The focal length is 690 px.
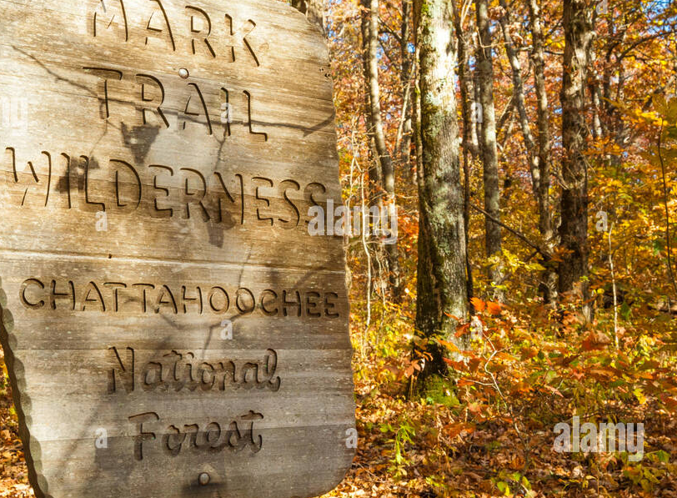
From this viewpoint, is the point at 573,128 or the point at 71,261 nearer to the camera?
the point at 71,261

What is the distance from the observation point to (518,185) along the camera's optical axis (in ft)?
71.9

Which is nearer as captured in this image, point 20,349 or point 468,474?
point 20,349

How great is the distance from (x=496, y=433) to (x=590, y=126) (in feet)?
51.9

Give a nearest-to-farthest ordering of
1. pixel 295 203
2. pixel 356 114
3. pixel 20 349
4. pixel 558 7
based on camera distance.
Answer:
pixel 20 349, pixel 295 203, pixel 356 114, pixel 558 7

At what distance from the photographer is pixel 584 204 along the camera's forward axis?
8.36 metres

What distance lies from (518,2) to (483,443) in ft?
58.0

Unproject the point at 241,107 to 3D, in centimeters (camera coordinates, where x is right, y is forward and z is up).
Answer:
(-30, 213, 43)

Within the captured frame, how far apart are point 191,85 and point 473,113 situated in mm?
17448

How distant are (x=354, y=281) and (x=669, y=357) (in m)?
6.04

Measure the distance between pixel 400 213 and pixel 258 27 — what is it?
11224 millimetres

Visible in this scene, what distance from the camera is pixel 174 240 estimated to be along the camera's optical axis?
1.94 meters

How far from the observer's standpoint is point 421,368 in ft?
21.2

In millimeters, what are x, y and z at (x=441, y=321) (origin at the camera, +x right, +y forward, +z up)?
(976, 6548, -688)

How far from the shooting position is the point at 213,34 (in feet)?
7.00

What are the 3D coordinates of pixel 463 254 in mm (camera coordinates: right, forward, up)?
(1228, 6769, -51)

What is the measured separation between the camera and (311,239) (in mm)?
2195

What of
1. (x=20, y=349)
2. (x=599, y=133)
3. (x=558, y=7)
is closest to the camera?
(x=20, y=349)

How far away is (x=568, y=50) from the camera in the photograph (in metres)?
8.49

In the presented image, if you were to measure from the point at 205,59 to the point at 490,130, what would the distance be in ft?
38.7

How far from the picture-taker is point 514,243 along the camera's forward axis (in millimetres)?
16717

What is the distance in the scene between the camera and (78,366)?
5.72ft
